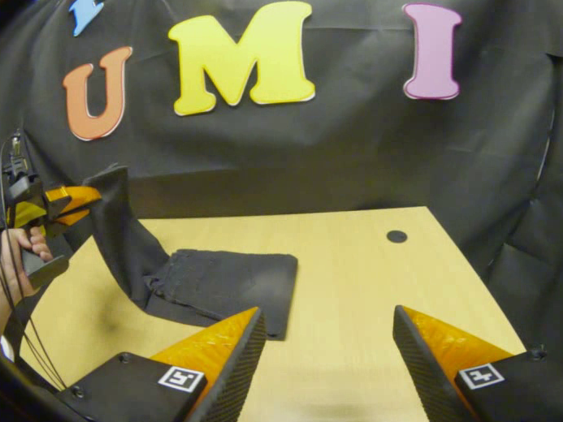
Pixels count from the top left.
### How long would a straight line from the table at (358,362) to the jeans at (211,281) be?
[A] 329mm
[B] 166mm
[A] 329mm

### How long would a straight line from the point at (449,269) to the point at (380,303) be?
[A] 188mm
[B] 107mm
[A] 188mm

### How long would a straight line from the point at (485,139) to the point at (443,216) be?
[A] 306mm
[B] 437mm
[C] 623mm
[A] 306mm

